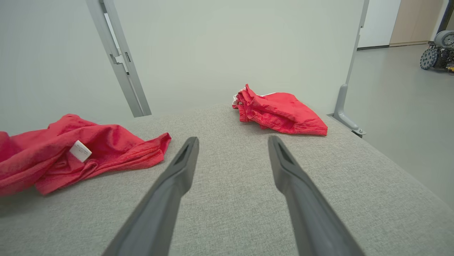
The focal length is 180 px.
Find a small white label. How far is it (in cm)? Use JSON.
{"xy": [79, 150], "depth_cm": 24.3}
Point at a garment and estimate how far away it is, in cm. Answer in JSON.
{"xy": [38, 163], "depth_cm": 22.0}
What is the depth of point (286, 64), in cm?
77.6
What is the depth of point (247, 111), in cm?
34.0
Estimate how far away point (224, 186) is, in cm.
23.8
